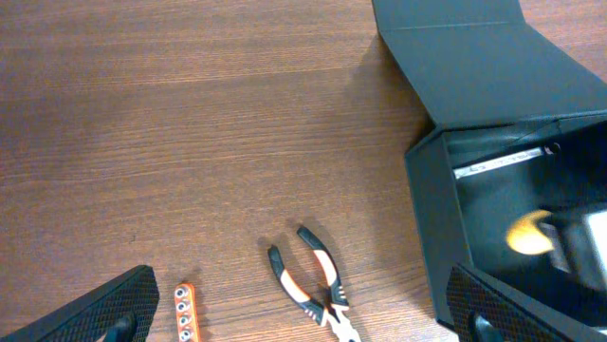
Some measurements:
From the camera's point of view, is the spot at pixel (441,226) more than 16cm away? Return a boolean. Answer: true
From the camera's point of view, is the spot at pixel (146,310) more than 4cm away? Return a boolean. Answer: true
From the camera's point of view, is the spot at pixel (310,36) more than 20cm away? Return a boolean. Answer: true
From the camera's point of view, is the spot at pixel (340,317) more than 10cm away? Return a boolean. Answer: true
